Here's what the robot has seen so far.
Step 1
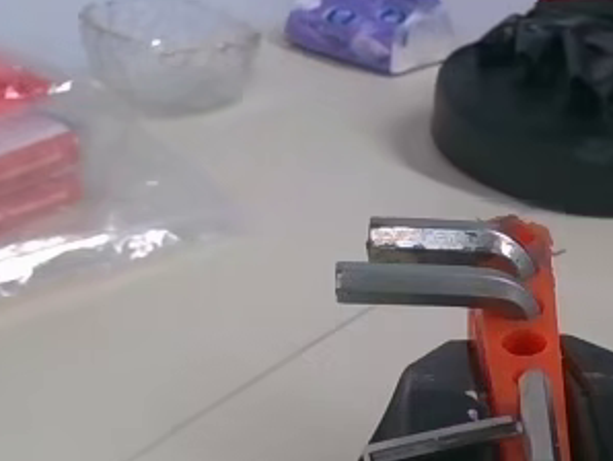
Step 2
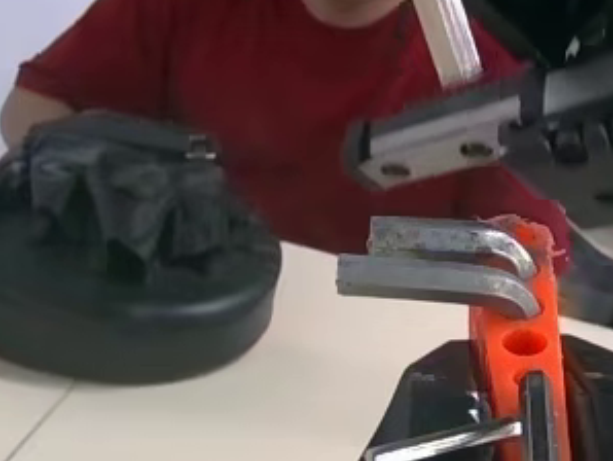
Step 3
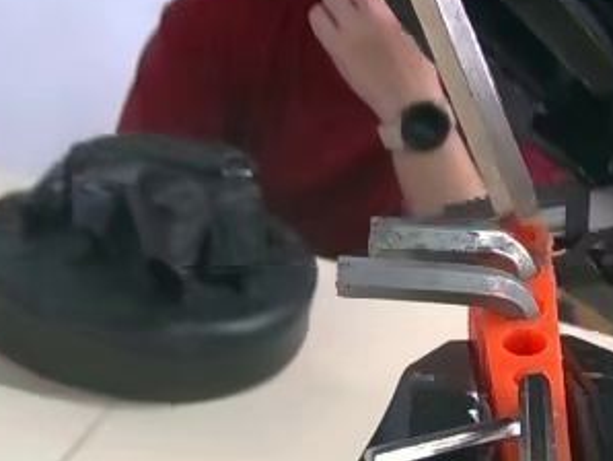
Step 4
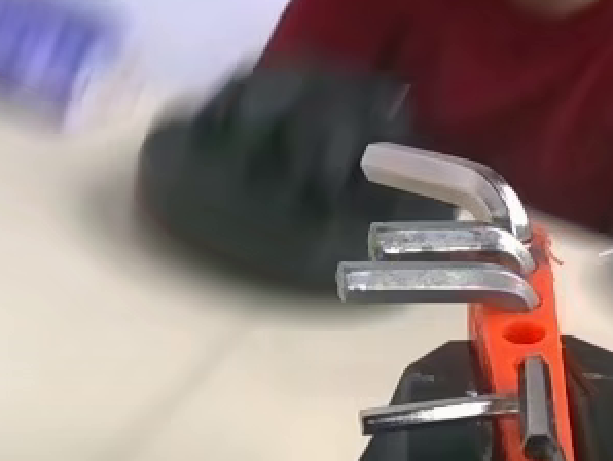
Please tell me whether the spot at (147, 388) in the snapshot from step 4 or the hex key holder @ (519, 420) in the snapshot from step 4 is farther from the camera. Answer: The spot at (147, 388) in the snapshot from step 4.
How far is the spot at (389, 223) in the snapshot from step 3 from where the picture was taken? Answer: Roughly 85 mm.
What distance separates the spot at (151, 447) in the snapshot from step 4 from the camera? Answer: Roughly 311 mm.
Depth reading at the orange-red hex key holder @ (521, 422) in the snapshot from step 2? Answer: Roughly 68 mm.
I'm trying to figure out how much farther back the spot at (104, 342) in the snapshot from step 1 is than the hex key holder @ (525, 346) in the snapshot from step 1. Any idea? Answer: Roughly 256 mm.
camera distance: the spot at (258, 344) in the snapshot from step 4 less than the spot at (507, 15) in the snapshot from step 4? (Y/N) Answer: Y.
